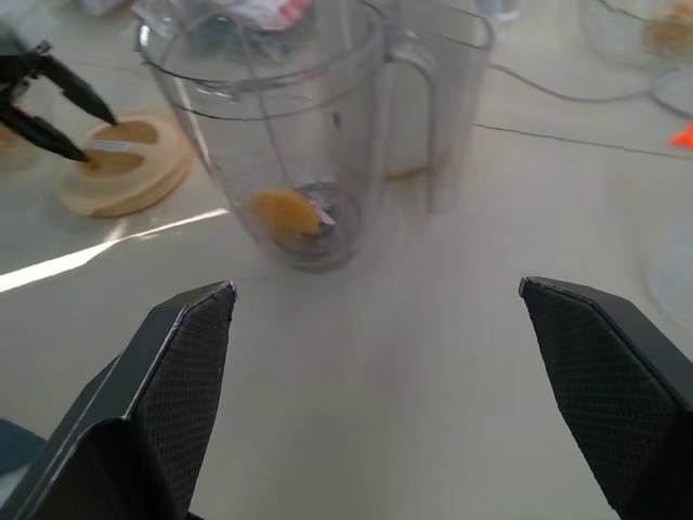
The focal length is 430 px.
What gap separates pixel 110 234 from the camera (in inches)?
14.73

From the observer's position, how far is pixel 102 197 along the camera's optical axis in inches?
14.41

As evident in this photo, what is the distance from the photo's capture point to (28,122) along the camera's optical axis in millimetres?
342

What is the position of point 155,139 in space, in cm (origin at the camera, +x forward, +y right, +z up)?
(40.6, -18.0, 11.5)

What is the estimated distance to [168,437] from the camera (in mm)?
62

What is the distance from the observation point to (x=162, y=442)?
2.38 inches

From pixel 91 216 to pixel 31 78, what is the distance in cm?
12.1

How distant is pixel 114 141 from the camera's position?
39.6cm

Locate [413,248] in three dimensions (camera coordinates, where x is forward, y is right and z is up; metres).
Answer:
(0.329, 0.054, 0.008)

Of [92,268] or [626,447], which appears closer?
[626,447]

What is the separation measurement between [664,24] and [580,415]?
1.742 feet

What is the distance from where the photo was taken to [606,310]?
0.238 feet

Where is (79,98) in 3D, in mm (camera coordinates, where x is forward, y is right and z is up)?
(376, -236, 144)

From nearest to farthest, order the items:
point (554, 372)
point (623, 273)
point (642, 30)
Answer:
point (554, 372) < point (623, 273) < point (642, 30)

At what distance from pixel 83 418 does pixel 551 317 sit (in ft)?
0.27

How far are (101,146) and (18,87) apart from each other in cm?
7.4

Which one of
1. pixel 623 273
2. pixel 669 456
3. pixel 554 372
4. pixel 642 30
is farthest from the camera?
pixel 642 30

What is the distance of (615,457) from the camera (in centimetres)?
6.7

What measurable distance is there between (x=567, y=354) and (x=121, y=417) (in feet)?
0.25

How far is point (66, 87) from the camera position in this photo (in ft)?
1.21

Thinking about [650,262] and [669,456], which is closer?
[669,456]

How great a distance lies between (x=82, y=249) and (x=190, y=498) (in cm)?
36.4

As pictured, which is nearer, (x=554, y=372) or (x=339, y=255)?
(x=554, y=372)
